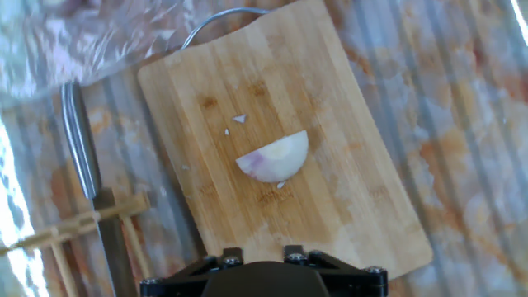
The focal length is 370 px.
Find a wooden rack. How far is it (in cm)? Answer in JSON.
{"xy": [79, 225], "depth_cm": 46.0}
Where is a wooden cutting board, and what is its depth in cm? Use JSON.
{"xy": [270, 73], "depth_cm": 43.8}
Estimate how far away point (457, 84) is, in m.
0.44
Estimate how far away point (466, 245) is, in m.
0.43
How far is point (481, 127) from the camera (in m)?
0.44
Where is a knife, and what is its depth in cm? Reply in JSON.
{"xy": [100, 195], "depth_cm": 38.1}
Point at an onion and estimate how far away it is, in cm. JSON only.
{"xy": [272, 163], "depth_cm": 39.9}
